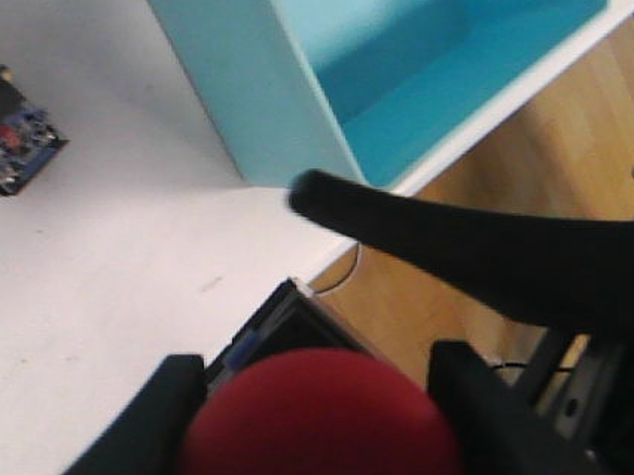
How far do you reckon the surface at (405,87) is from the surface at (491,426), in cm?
about 38.9 centimeters
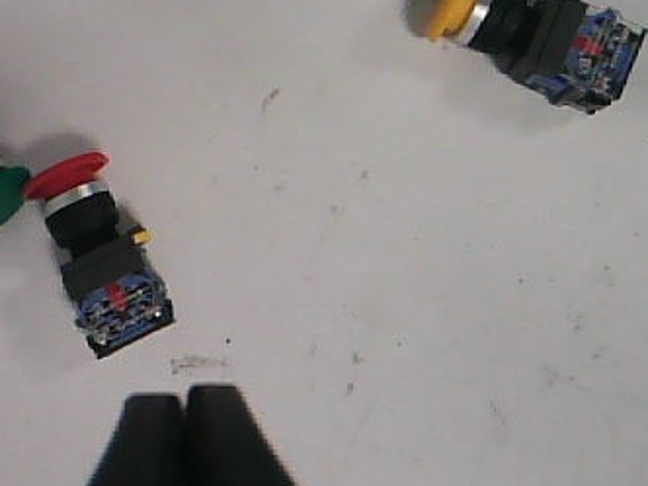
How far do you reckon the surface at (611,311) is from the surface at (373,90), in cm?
about 13.0 centimeters
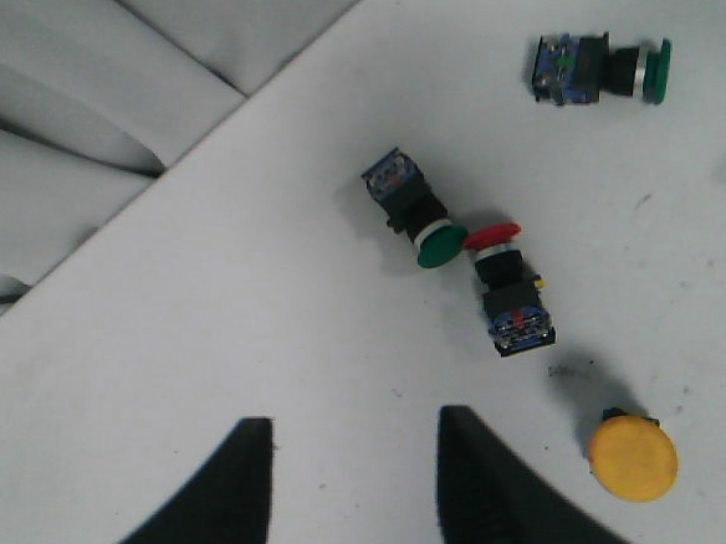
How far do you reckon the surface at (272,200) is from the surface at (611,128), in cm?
about 24.5 centimeters
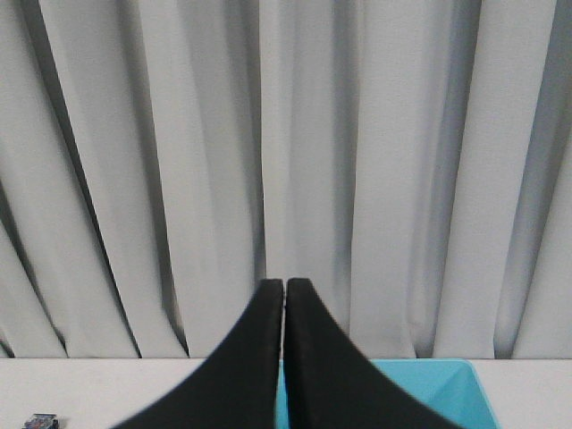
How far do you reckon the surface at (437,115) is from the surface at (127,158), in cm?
about 36.4 centimeters
